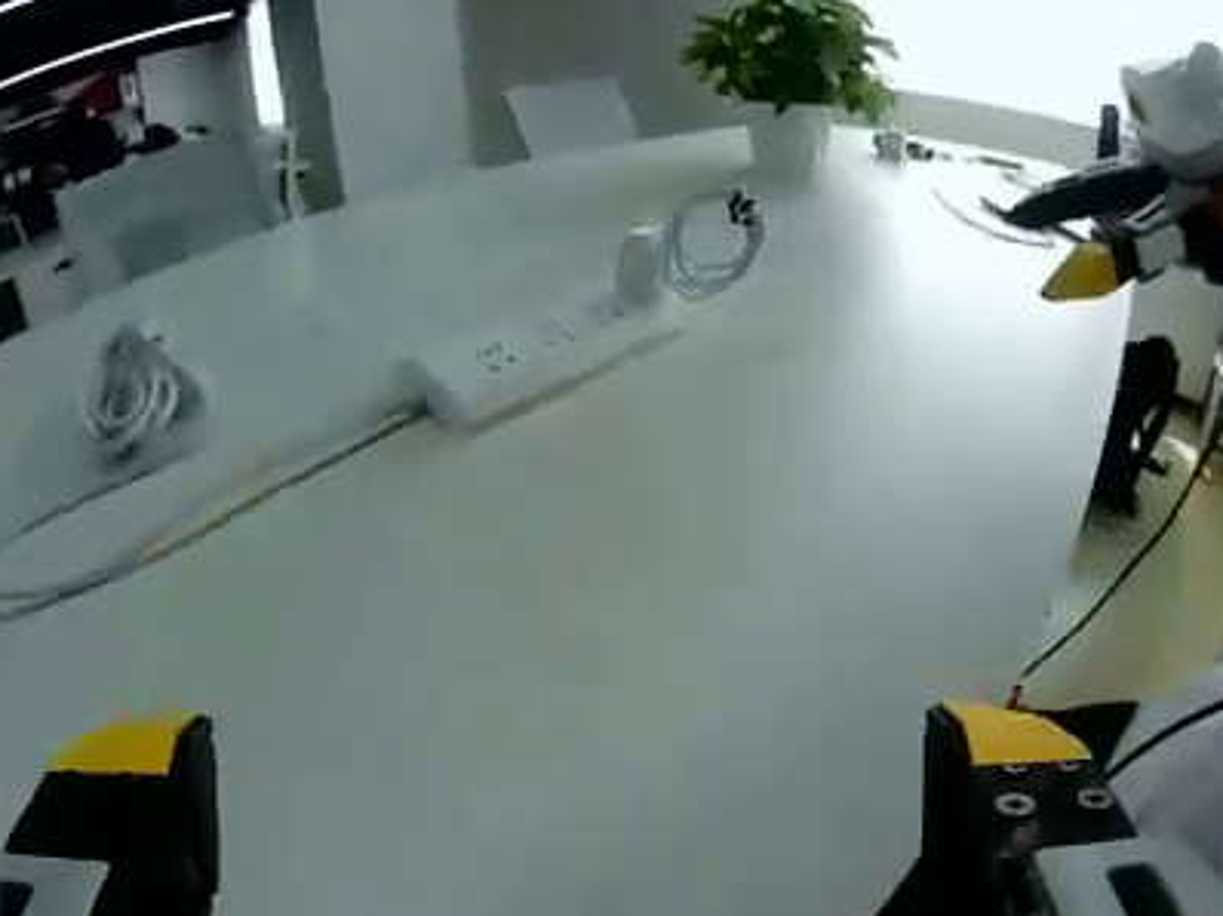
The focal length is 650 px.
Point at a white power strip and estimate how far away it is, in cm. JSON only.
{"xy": [496, 373], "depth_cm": 38.4}
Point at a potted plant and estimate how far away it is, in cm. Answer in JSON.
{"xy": [794, 50], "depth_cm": 84.0}
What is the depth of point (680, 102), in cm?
268.3
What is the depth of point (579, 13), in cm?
281.8
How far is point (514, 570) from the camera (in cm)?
27.2
